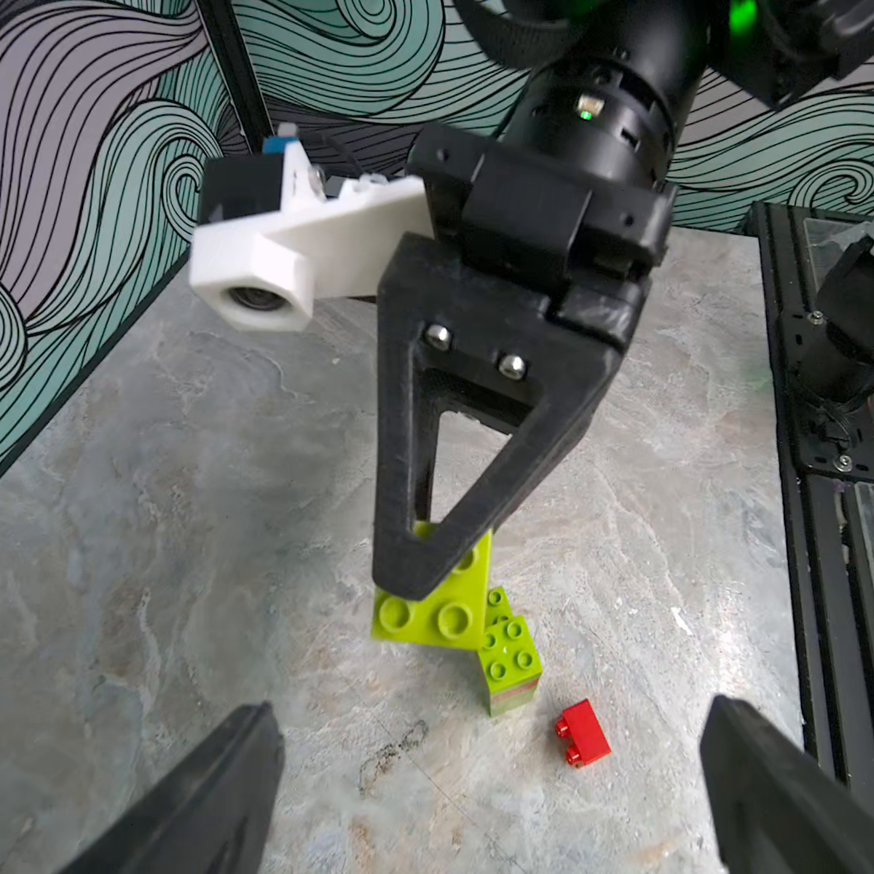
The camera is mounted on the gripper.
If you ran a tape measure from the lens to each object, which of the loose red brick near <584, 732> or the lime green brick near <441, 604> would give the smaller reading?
The lime green brick
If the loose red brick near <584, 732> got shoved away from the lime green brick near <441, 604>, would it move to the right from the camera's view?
Yes
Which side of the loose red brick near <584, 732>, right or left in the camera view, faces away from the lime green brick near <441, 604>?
Right
